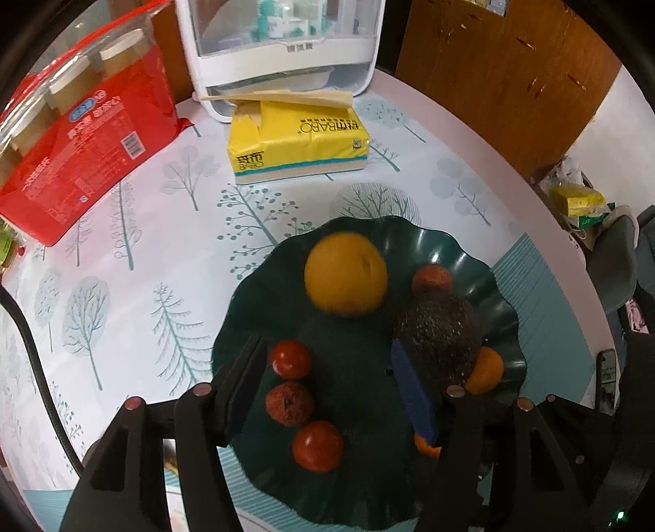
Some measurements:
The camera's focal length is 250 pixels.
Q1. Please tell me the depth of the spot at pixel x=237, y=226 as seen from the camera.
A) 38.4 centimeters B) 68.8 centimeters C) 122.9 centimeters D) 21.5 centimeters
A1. D

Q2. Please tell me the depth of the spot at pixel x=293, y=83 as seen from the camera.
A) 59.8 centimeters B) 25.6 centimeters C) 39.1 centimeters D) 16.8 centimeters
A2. B

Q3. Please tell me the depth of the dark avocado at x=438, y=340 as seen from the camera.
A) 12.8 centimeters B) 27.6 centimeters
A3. A

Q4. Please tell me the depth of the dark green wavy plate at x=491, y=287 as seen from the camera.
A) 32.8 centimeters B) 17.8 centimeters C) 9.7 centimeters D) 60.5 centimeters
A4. B

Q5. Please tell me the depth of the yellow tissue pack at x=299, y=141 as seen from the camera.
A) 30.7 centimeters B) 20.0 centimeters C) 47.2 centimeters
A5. B

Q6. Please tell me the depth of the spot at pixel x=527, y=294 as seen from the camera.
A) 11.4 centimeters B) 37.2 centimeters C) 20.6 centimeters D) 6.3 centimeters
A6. C

